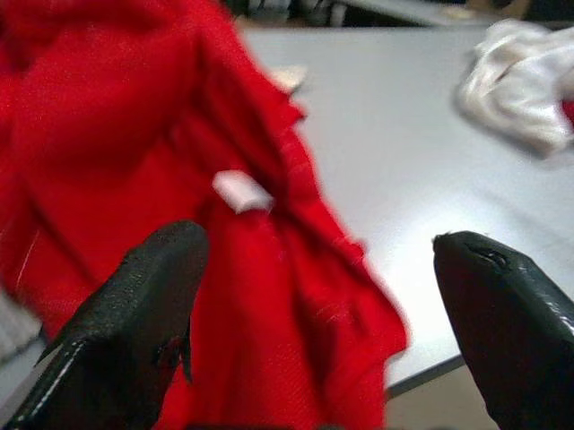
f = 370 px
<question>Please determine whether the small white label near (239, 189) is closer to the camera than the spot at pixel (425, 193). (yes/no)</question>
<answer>Yes.</answer>
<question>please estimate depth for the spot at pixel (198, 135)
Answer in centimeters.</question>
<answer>Approximately 20.0 centimeters.</answer>
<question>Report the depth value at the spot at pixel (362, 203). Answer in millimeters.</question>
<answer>Approximately 281 millimeters.</answer>
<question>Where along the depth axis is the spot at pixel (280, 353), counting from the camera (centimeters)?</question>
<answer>Approximately 14.5 centimeters.</answer>
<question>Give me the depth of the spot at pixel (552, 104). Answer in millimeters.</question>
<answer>Approximately 391 millimeters.</answer>
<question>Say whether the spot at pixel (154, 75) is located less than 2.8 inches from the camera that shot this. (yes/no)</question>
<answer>No.</answer>
